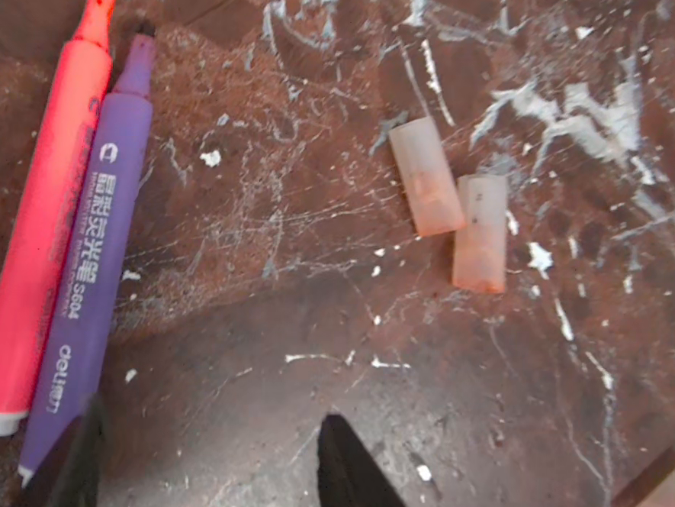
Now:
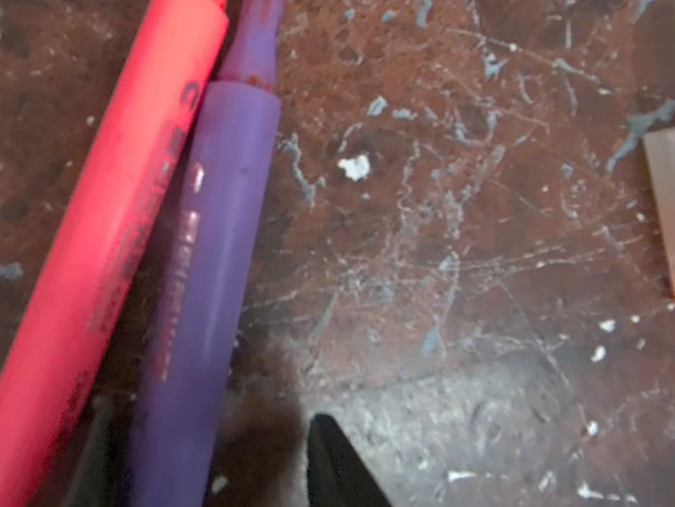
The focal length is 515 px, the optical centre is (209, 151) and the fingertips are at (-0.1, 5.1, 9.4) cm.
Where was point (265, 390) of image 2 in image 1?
[160, 308]
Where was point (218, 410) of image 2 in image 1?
[127, 323]
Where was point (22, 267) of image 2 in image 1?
out of view
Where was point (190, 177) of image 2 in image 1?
[100, 159]
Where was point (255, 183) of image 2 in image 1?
[138, 157]
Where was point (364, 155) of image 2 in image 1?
[217, 150]
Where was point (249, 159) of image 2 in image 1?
[134, 141]
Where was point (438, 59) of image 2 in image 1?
[259, 89]
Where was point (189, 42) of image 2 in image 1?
[89, 74]
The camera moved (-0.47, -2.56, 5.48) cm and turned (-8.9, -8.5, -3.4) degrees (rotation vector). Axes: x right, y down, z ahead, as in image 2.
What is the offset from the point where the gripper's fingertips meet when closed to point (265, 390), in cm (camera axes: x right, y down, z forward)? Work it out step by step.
Match in image 1: (160, 308)
Lens distortion: small
With the camera's turn undone = (160, 308) rotated by (8.9, 8.5, 3.4) degrees = (230, 223)
Shift in y = 223 - 390 = -167 px
Pixels from centre = 223 - 151 = 72 px
Depth = (focal length * move down - pixels from centre * move ahead) / shift = (515 * (-2.56) - 72 * 5.48) / (-167) = (-1318.4 - 394.56) / (-167) = -1712.96 / (-167) = 10.3 cm
Right of the camera ≈ 1.1 cm
Down from the camera ≈ 4.5 cm
From the fingertips = (right, down, depth) - fingertips = (1.1, 4.5, 10.3) - (-0.1, 5.1, 9.4) = (1.2, -0.6, 0.9) cm
Would the fingertips close on that exact spot? maybe
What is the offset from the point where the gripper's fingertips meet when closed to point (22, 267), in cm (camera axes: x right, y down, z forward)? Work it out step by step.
Match in image 1: out of view, so can't triangulate
Depth by eye ≈ 9.8 cm
Right of the camera = (x - centre x) * depth / focal length = (22 - 209) * 9.8 / 515 = -3.6 cm
Down from the camera = (y - centre y) * depth / focal length = (267 - 151) * 9.8 / 515 = 2.2 cm
From the fingertips = (right, down, depth) - fingertips = (-3.6, 2.2, 9.8) - (-0.1, 5.1, 9.4) = (-3.5, -2.9, 0.4) cm
Would the fingertips close on that exact spot? no
